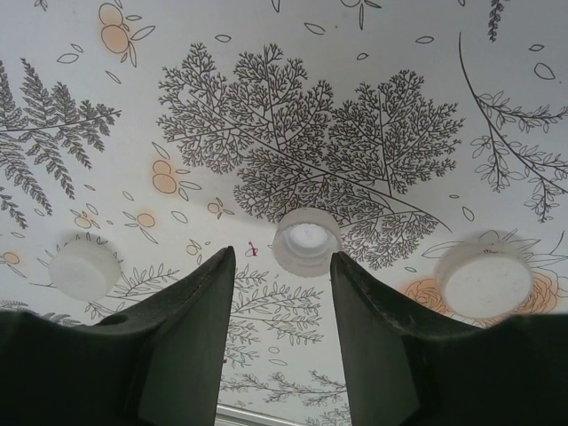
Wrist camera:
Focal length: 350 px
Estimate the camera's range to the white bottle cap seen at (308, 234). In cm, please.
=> 15.8 centimetres
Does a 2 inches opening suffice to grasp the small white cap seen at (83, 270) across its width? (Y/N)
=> Y
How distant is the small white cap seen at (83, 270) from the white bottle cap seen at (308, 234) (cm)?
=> 11.2 centimetres
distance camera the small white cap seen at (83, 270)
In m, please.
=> 0.171 metres
